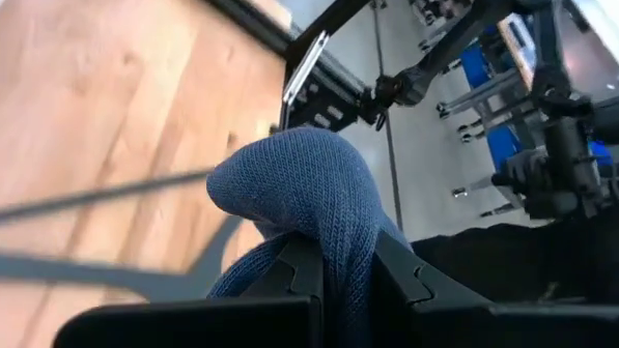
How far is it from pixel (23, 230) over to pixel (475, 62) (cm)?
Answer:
approximately 499.2 centimetres
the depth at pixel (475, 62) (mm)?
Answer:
approximately 4385 millimetres
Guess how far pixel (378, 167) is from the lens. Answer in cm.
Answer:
approximately 267.2 centimetres
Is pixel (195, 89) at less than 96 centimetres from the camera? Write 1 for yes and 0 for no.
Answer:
1
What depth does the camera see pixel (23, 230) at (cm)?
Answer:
approximately 30.2 centimetres
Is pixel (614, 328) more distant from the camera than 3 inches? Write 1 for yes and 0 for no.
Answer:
0
